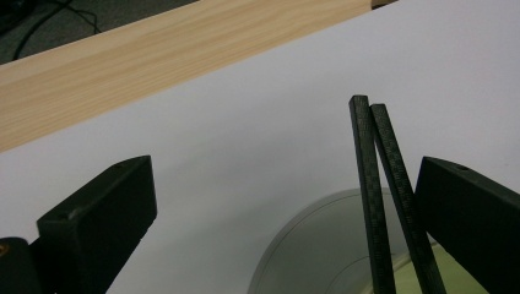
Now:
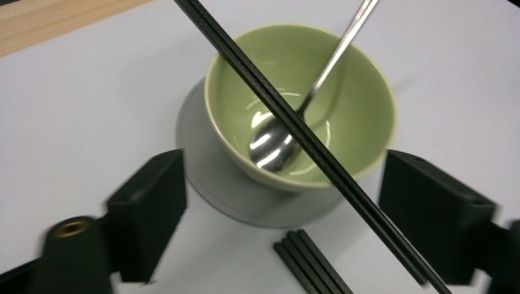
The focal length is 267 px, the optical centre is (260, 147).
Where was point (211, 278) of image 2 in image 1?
out of view
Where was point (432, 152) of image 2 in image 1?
out of view
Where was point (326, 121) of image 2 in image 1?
out of view
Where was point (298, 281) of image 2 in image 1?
out of view
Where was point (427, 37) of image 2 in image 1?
out of view
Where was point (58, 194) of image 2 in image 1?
out of view
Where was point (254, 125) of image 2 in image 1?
out of view
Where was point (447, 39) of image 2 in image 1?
out of view
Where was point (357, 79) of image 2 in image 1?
out of view
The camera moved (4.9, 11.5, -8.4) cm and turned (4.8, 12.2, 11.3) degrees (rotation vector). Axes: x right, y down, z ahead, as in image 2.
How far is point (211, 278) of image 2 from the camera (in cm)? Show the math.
In image 1: out of view, so can't triangulate
Depth ≈ 17.6 cm
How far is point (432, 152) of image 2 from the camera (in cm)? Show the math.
In image 1: out of view, so can't triangulate
Depth ≈ 24.3 cm
